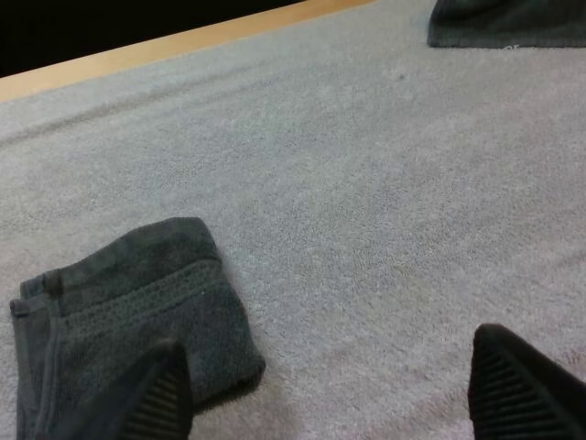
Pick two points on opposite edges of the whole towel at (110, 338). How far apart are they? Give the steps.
True size ≈ 13.7 cm
Endpoints: (18, 374), (234, 291)
Size in pixels = √((234 - 18)² + (374 - 291)²) = 231 px
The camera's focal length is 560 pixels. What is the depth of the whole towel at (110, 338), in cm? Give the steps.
Distance from the camera = focal length · true size / size in pixels = 560 · 13.7 / 231 = 33.2 cm
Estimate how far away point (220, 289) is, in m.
0.36
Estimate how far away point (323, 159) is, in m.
0.47
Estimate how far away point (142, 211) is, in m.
0.45
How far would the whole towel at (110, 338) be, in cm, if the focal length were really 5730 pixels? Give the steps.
Distance from the camera = focal length · true size / size in pixels = 5730 · 13.7 / 231 = 339.8 cm
